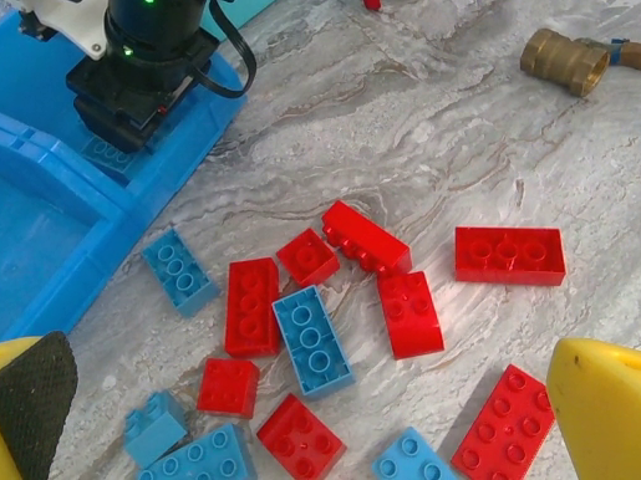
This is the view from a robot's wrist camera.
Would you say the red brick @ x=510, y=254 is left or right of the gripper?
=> right
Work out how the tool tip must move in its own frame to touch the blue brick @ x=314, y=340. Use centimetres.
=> right: 0.7, down: 15.3, forward: 16.8
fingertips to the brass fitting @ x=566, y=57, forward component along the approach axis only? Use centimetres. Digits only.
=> 31.7
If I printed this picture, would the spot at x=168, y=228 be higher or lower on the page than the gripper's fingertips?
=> Higher
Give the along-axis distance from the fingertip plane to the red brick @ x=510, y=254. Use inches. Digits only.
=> 7.6
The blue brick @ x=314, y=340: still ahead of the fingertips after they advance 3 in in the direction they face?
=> Yes
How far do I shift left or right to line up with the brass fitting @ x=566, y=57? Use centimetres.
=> right: 20.5
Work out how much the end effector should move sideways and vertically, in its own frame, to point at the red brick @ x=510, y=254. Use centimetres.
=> right: 13.2, down: 10.4
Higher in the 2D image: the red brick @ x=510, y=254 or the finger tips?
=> The red brick @ x=510, y=254
